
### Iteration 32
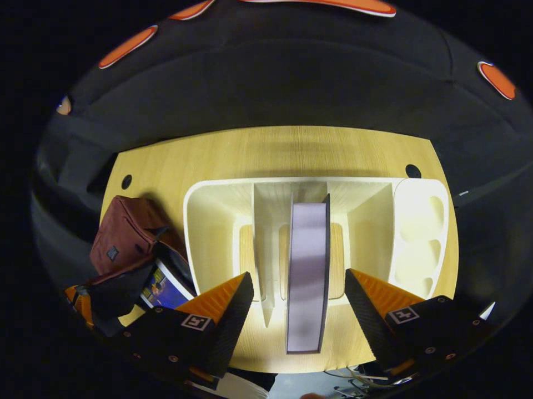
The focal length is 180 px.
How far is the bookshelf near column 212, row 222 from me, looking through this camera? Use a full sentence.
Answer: From the lens, the bookshelf near column 212, row 222 is about 270mm away.

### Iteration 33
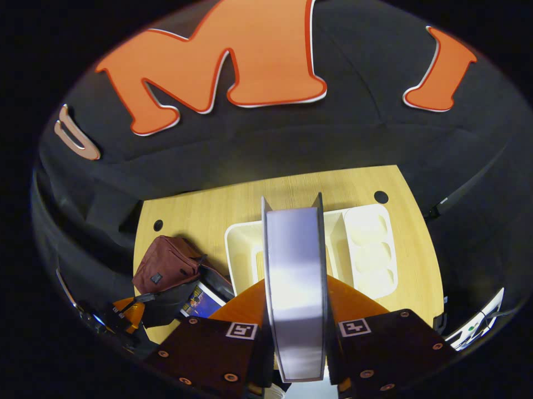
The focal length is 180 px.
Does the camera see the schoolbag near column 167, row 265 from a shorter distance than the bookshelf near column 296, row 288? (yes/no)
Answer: No
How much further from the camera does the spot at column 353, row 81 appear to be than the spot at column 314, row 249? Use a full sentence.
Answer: From the viewpoint, the spot at column 353, row 81 is farther than the spot at column 314, row 249 by approximately 91mm.
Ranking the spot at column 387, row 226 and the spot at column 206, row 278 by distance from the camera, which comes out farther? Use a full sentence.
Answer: Of the spot at column 387, row 226 and the spot at column 206, row 278, the more distant from the viewpoint is the spot at column 206, row 278.

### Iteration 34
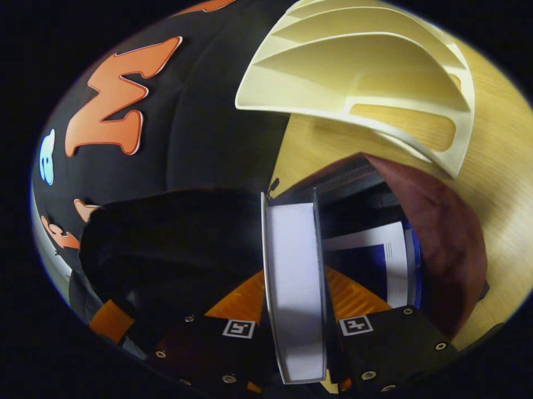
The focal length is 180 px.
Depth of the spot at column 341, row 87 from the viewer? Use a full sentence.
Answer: The spot at column 341, row 87 is at a depth of 227mm.
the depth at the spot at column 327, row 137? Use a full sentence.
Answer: The image puts the spot at column 327, row 137 at a depth of 309mm.
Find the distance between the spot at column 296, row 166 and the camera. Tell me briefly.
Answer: The depth of the spot at column 296, row 166 is 406mm.
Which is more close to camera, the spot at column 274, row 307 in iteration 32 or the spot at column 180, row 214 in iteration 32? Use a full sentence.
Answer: Of the two, the spot at column 274, row 307 in iteration 32 and the spot at column 180, row 214 in iteration 32, the one nearest the camera is the spot at column 274, row 307 in iteration 32.
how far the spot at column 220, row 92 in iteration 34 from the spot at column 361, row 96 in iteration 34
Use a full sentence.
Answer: Going straight from the spot at column 220, row 92 in iteration 34 to the spot at column 361, row 96 in iteration 34 covers 305mm.
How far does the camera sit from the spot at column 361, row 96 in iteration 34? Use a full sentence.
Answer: The camera's distance to the spot at column 361, row 96 in iteration 34 comes out to 212mm.
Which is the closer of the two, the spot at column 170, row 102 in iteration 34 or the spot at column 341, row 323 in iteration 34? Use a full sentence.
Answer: Between the spot at column 170, row 102 in iteration 34 and the spot at column 341, row 323 in iteration 34, the one that comes first in depth is the spot at column 341, row 323 in iteration 34.
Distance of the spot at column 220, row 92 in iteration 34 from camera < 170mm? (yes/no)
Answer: No
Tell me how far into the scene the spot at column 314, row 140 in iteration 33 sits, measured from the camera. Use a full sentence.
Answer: Judging by eye, the spot at column 314, row 140 in iteration 33 is 367mm from the camera.
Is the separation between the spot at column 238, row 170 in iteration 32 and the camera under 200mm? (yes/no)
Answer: No
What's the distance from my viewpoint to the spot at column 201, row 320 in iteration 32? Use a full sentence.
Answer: The spot at column 201, row 320 in iteration 32 sits 67mm from the camera.
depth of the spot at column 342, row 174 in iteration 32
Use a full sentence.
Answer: The spot at column 342, row 174 in iteration 32 sits 381mm from the camera.
